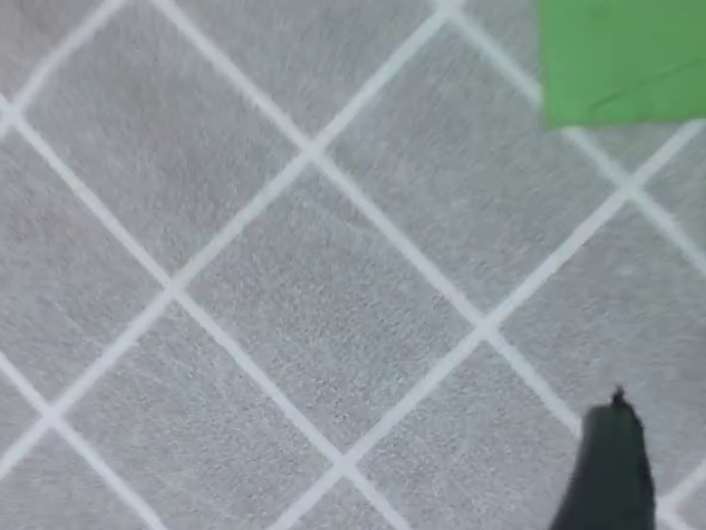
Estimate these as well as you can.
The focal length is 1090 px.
What's the depth to the spot at x=291, y=45?
[1] 21.3 cm [2] 14.7 cm [3] 10.1 cm [4] 7.0 cm
1
Report the depth value at the green block seen at x=650, y=7.
[1] 7.8 cm [2] 16.1 cm
2
depth from camera for the spot at x=162, y=505
[1] 15.4 cm [2] 23.1 cm
2
If I'm looking through this camera, how far away is the spot at x=567, y=446?
[1] 10.8 cm [2] 5.7 cm [3] 20.6 cm [4] 39.2 cm
3
How far from the camera would you say the spot at x=424, y=189 is?
[1] 9.9 cm [2] 20.9 cm [3] 4.7 cm
2
The spot at x=436, y=436 is how far from the camera?
[1] 12.0 cm [2] 21.3 cm [3] 6.8 cm
2
Tell me how far into the scene the spot at x=253, y=66 sits, measured from the camera.
[1] 43.7 cm [2] 21.5 cm
2
From the camera, how far is the spot at x=276, y=249?
[1] 14.9 cm [2] 21.8 cm [3] 7.0 cm [4] 10.2 cm
2
